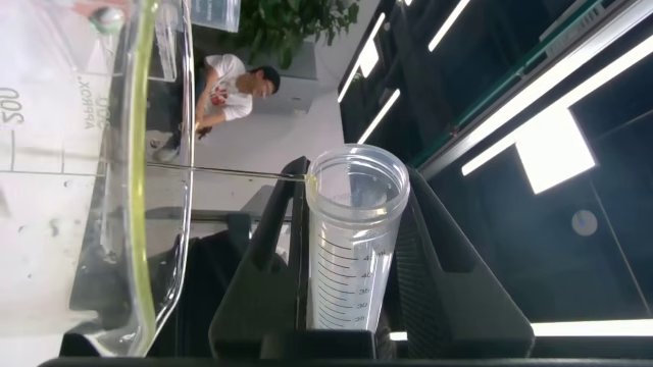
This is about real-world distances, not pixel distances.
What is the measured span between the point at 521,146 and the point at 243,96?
2.460m

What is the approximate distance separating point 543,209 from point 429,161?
1318 millimetres

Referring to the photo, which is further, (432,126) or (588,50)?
(432,126)

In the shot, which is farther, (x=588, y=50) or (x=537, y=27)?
(x=537, y=27)

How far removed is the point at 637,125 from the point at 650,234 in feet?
2.604

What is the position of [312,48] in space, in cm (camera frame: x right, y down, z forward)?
(-11.9, -145.9, 346.7)

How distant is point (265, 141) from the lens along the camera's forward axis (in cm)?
365.9

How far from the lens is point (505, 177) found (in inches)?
136.61

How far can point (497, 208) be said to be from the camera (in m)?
3.567

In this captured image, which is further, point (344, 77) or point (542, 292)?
point (344, 77)

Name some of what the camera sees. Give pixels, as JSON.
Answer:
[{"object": "tube", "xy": [351, 245]}, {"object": "beaker", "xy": [153, 153]}]

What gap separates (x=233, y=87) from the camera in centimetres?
228.6

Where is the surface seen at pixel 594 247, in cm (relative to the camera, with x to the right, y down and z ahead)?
(224.8, 49.8, 272.5)

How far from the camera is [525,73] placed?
274.0cm

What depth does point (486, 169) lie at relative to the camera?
3.694 meters

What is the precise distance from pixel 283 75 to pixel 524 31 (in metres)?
2.297

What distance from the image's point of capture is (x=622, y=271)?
254.5 centimetres

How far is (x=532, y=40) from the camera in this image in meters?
2.978
